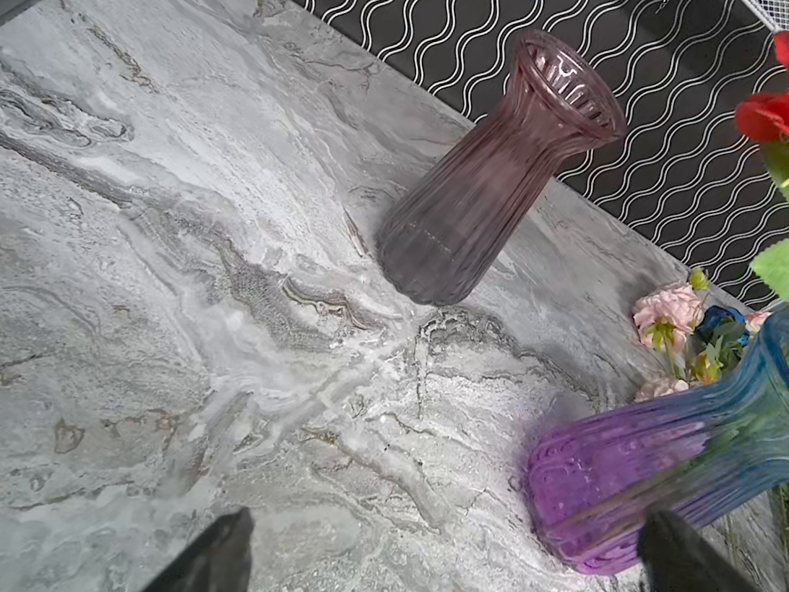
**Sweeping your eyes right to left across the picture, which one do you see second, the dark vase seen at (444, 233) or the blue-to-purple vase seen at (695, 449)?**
the dark vase

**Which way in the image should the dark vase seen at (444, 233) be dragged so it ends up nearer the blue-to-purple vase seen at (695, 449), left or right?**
right

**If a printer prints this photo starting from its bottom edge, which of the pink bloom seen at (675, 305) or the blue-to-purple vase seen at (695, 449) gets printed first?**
the blue-to-purple vase

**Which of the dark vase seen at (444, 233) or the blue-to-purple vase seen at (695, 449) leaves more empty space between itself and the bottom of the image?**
the dark vase

